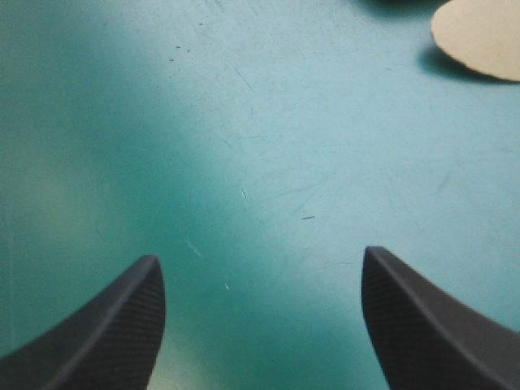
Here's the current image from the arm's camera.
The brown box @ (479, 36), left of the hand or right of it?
right
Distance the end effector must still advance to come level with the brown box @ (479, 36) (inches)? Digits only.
8.9
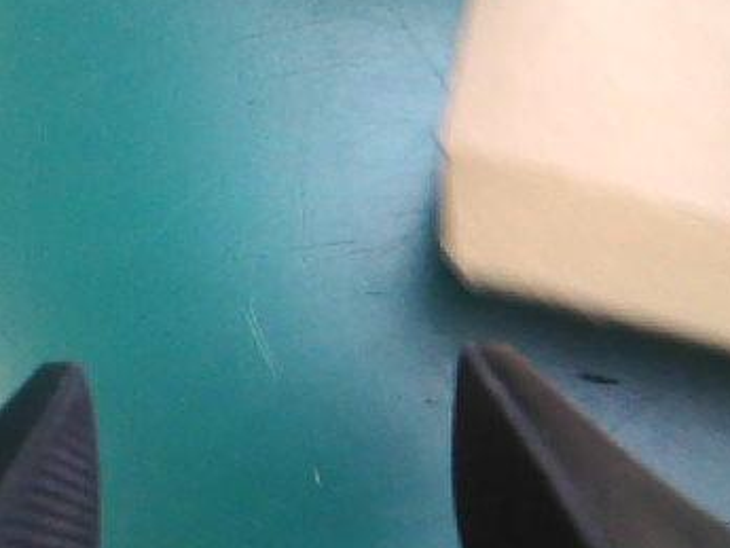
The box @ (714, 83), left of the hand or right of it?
right
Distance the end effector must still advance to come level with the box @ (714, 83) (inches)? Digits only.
6.7
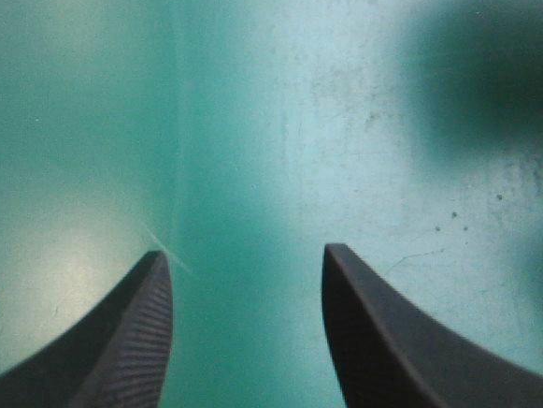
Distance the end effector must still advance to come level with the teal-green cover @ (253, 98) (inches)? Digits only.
7.9
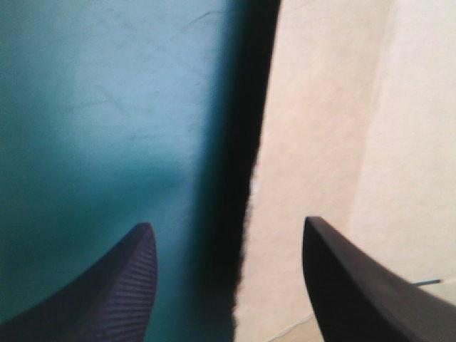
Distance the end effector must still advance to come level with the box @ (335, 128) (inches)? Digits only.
3.8
